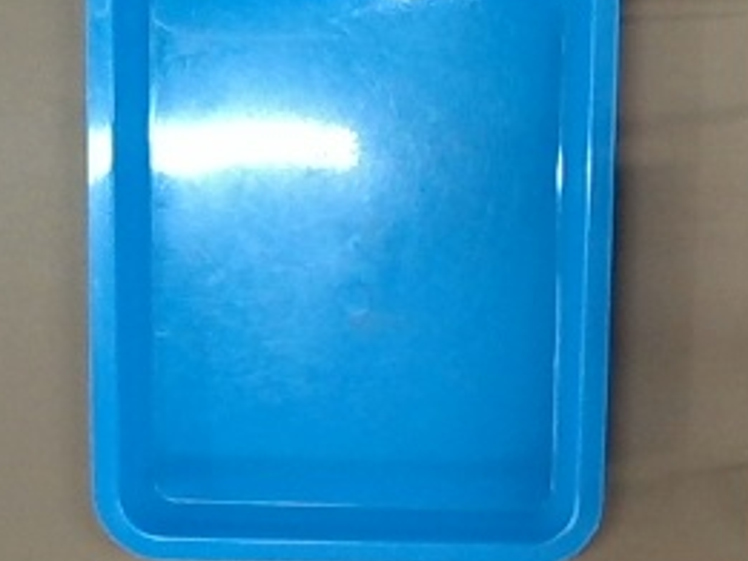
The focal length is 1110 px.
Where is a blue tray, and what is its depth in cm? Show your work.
Position in the image: (351, 107)
Endpoints: (90, 231), (609, 241)
Span in the image = √((609 − 90)² + (241 − 231)²) = 519 px
Real span ≈ 26.3 cm
Distance = focal length × real span / span in the image = 1110 × 26.3 / 519 = 56.2 cm
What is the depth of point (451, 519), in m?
0.598
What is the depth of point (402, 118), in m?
0.582
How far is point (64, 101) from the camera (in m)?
0.578
